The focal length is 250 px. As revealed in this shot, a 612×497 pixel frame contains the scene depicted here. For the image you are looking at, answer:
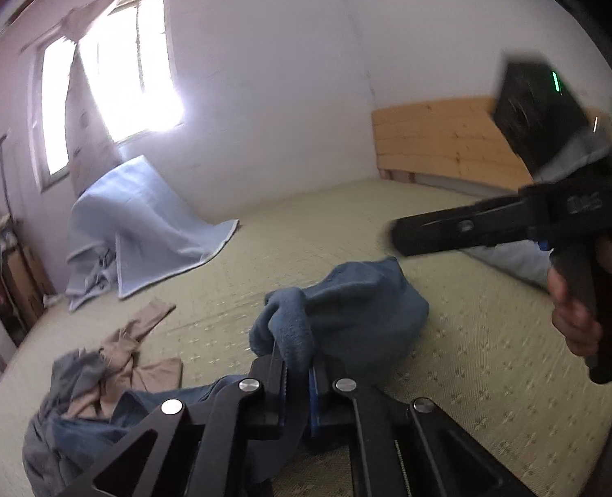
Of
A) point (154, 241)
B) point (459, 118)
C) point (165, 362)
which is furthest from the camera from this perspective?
point (459, 118)

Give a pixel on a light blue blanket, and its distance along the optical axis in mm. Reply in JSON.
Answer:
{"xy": [144, 225], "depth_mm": 736}

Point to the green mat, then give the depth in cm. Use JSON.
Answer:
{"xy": [483, 356], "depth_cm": 24.8}

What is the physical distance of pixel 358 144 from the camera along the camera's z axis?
1449 mm

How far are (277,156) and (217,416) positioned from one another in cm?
135.5

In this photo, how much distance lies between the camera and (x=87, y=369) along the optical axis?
0.240m

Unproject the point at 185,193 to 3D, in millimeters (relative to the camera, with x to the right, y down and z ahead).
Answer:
(-605, -293, 1157)

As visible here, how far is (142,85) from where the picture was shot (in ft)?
3.069

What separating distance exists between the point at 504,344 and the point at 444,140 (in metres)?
1.084

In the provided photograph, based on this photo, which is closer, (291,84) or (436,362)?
(436,362)

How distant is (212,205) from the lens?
4.028ft

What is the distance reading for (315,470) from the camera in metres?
0.168

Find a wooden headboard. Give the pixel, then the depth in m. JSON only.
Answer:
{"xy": [442, 140], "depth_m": 1.023}

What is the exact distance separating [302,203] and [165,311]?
83.3 centimetres

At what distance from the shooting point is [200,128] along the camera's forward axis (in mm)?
1098

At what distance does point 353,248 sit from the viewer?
62.1 cm

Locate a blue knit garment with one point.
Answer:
(364, 307)

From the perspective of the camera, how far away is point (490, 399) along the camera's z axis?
18.8cm

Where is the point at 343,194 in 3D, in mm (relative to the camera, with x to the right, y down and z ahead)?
(185, -265, 1212)

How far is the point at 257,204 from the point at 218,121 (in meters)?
0.501

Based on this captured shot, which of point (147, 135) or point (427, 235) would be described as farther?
point (147, 135)
